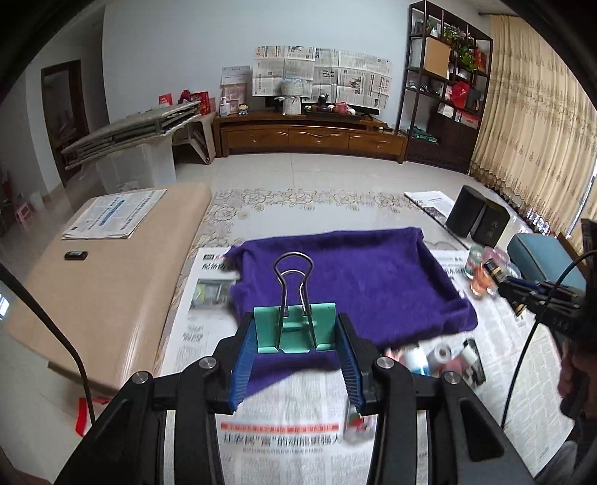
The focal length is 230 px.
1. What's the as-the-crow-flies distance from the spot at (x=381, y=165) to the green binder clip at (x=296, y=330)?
217.7 cm
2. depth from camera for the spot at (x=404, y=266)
39.0 cm
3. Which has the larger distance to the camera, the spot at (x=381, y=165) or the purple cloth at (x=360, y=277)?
The spot at (x=381, y=165)
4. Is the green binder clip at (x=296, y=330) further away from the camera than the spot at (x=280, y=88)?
No
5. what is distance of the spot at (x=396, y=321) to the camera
30.6 cm
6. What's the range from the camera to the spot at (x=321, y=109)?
181.3 cm
